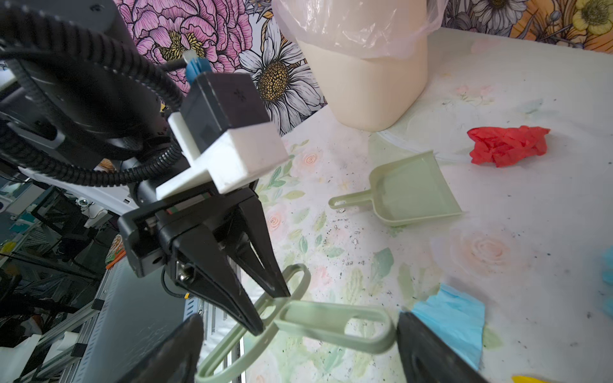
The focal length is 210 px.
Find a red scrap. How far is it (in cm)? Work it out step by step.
Location: (503, 145)
Opposite edges: (508, 128), (509, 165)
Size in the image = √((509 - 508)² + (165 - 128)²) = 37 px
True size ≈ 4.8 cm
Depth = focal length · true size / size in the image = 210 · 4.8 / 37 = 27.2 cm
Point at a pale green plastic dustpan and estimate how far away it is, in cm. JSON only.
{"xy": [409, 196], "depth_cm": 35.6}
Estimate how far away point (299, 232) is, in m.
0.433
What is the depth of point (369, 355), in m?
0.268
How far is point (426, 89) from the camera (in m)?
0.471
